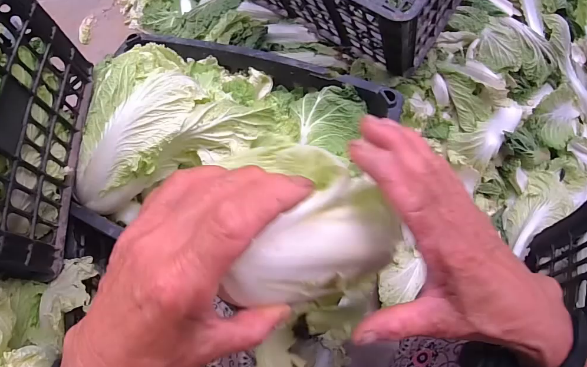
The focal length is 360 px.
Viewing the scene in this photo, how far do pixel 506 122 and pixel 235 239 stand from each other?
27.54 inches

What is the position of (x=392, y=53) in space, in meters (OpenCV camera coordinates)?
(0.175, -0.225, 0.583)

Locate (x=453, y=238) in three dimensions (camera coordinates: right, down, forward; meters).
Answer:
(0.087, 0.026, 0.180)

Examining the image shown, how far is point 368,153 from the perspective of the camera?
18.4 cm

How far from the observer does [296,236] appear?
179 millimetres

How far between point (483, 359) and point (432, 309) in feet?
0.29

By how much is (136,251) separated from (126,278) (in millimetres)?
13

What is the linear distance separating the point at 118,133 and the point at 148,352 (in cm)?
36.0

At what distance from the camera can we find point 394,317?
0.20 metres

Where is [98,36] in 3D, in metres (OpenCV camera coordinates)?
(-0.606, -0.504, 0.991)

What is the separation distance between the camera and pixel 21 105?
0.34 meters

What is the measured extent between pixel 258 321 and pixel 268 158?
0.14m

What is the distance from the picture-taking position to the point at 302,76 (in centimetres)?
51.8

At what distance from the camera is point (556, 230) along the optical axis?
0.53 m

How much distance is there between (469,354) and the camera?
0.759 feet

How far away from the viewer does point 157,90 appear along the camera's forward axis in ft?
1.40

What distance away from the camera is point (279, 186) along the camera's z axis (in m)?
0.15
